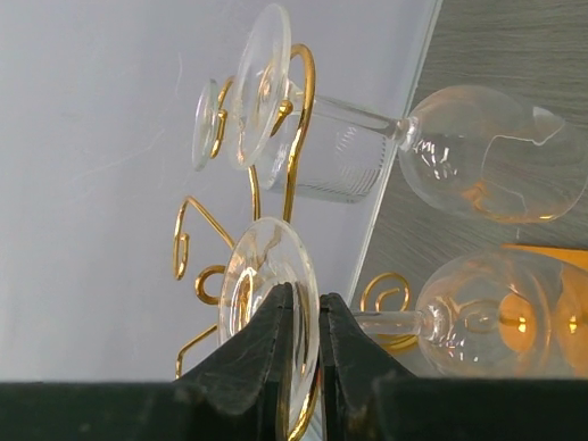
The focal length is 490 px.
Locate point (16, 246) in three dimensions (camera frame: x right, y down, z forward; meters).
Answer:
(-0.342, 0.032, 0.618)

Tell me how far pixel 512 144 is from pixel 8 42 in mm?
549

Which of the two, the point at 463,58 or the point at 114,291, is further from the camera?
the point at 114,291

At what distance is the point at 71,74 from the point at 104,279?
262 millimetres

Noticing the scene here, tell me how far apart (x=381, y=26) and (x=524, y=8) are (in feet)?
0.79

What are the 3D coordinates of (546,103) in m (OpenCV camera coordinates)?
(0.249, -0.115, 0.476)

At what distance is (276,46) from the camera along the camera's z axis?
188 millimetres

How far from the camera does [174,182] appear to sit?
67.1 cm

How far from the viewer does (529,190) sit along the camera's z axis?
0.24m

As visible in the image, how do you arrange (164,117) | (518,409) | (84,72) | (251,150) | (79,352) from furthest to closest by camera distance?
1. (79,352)
2. (164,117)
3. (84,72)
4. (251,150)
5. (518,409)

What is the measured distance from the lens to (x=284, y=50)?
183 mm

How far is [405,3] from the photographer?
0.72 metres

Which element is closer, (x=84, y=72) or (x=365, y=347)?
(x=365, y=347)

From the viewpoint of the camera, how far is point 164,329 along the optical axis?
2.388ft

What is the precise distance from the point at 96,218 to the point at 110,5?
257 millimetres

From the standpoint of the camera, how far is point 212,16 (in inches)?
24.75

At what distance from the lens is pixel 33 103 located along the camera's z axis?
0.58 m
